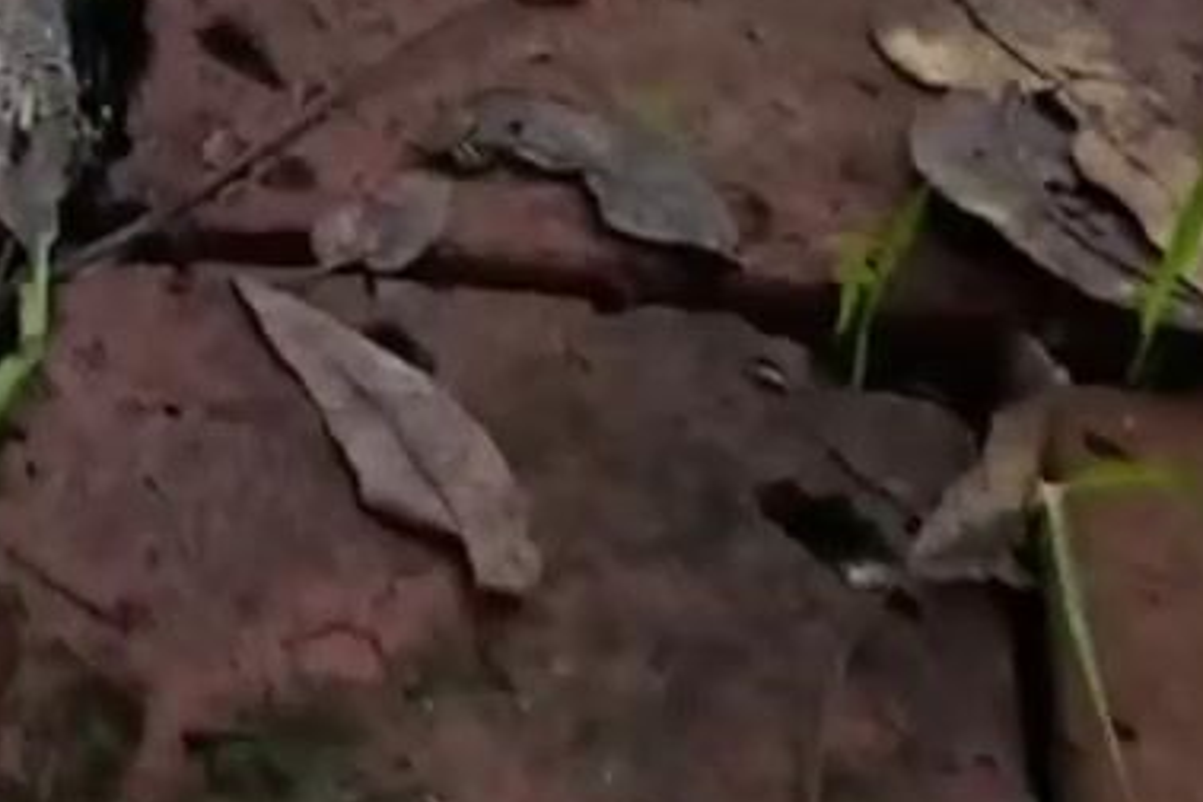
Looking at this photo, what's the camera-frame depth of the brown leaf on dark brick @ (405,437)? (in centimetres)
about 71.0 cm

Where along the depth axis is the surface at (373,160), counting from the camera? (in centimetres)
about 74.0 cm

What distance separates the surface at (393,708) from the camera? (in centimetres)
about 68.9 cm

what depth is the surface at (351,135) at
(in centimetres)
about 74.3 cm

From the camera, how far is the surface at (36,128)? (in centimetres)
about 74.0 cm

